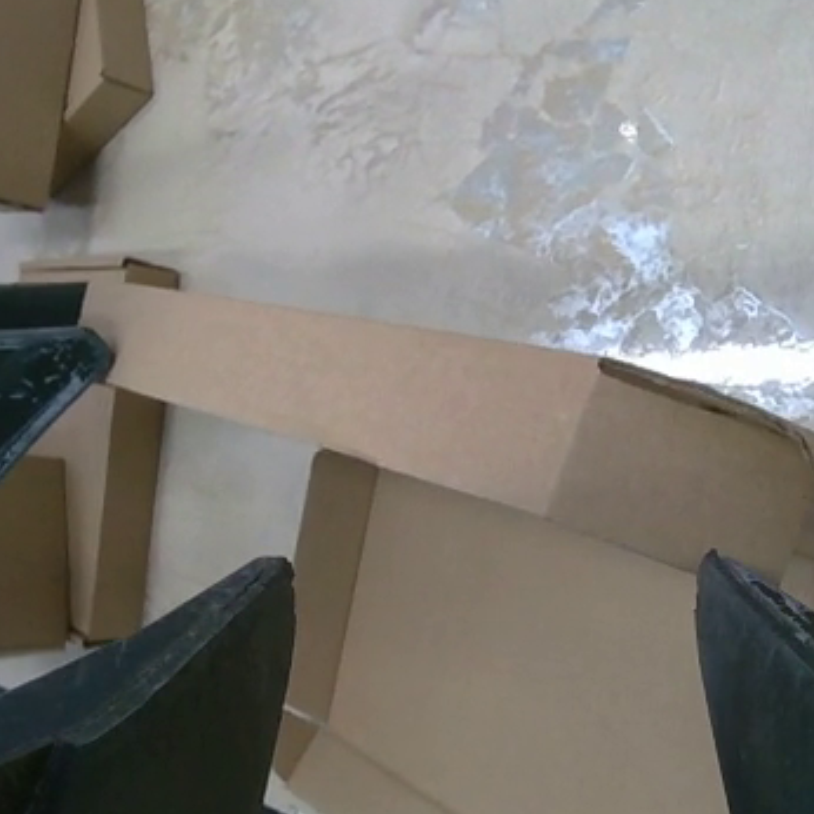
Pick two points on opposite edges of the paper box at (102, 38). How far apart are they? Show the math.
Actual size: about 3.7 cm
Opposite edges: (76, 35), (146, 44)
Size in the image = sqrt((146 - 76)^2 + (44 - 35)^2) = 71 px
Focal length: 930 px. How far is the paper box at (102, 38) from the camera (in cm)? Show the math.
Depth = focal length * actual size / size in the image = 930 * 3.7 / 71 = 48.5 cm
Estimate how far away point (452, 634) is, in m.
0.356
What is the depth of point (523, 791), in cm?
33.0
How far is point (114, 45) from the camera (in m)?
0.508
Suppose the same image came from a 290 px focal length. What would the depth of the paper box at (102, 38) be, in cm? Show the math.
Depth = focal length * actual size / size in the image = 290 * 3.7 / 71 = 15.1 cm
